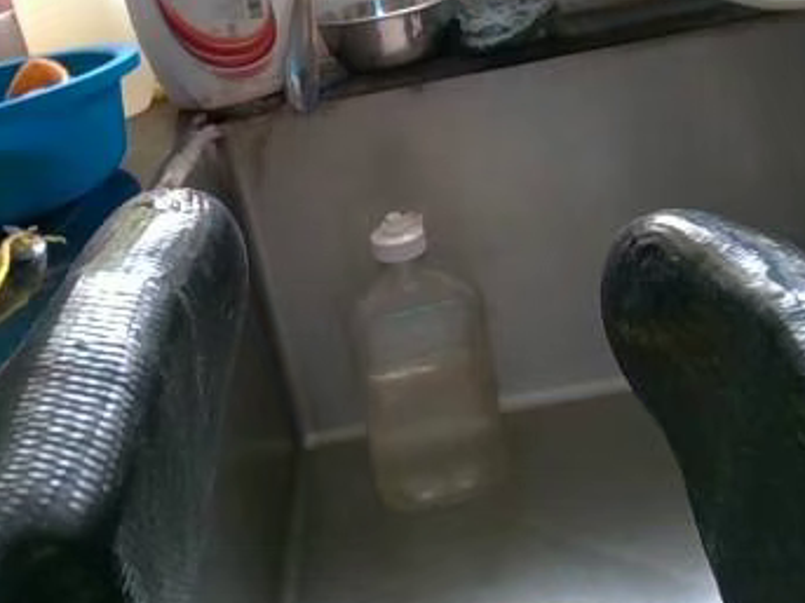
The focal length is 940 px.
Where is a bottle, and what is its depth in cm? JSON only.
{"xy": [421, 329], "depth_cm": 50.8}
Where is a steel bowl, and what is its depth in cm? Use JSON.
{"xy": [379, 34], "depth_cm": 52.9}
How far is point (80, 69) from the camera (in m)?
0.48
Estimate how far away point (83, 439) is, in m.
0.06
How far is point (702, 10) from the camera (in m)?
0.52
